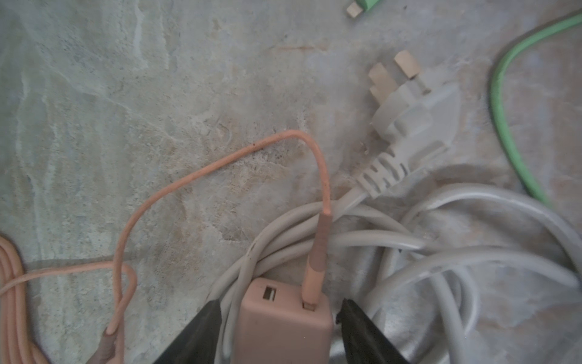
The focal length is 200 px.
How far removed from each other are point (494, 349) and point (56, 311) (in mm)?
240

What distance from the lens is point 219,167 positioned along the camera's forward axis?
0.112 meters

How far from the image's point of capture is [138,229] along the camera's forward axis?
11.7cm

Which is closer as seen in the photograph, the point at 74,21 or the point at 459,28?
the point at 459,28

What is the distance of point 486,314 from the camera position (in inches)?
3.88

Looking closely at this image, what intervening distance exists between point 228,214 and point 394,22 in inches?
4.99

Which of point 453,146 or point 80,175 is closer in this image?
point 453,146

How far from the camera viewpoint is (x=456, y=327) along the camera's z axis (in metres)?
0.092

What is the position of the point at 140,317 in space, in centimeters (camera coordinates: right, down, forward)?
(-8.1, 6.8, 11.6)

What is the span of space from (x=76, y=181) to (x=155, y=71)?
0.077m

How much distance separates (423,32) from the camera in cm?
10.2

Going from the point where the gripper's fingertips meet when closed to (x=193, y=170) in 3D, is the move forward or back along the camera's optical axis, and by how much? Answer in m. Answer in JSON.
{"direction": "forward", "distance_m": 0.019}

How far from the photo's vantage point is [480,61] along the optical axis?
9.9 cm

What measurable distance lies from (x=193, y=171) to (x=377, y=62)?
0.111 metres

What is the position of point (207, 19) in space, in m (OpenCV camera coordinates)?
(-0.042, -0.090, 0.114)

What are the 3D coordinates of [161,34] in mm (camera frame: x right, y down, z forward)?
(-69, -83, 116)

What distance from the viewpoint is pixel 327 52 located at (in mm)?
107

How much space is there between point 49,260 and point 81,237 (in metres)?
0.025

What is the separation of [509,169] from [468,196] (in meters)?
0.023

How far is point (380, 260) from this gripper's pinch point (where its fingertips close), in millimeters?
53

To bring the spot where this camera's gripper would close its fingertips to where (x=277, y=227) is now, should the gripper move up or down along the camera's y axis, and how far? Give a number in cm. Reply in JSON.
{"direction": "up", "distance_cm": 3.3}

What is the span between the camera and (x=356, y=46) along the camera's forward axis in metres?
0.105

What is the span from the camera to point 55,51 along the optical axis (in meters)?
0.123

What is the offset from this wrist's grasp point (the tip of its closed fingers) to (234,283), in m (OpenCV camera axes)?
(-0.026, -0.004, 0.012)
